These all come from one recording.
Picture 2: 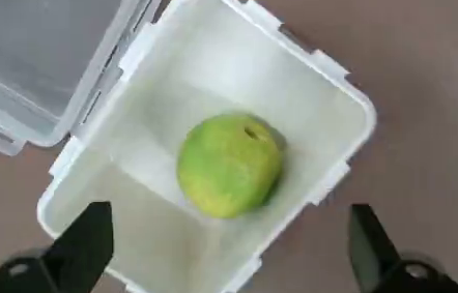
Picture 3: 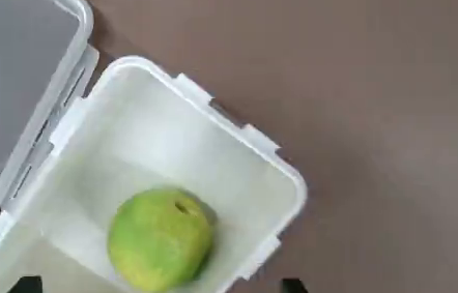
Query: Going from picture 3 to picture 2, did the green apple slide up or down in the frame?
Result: up
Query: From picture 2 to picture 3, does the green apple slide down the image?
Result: yes
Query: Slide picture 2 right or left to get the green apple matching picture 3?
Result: left
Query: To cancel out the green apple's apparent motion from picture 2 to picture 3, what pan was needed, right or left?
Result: left
